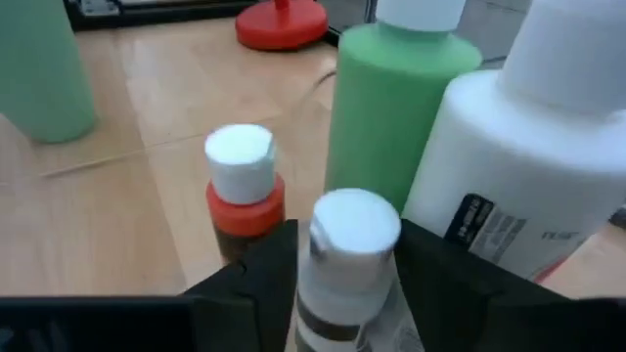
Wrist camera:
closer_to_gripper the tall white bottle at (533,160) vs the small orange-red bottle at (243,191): the small orange-red bottle
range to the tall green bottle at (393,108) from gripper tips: 4.4 cm
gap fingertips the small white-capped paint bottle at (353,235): 1.7 cm
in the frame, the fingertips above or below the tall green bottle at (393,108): below
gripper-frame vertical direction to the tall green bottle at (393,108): up
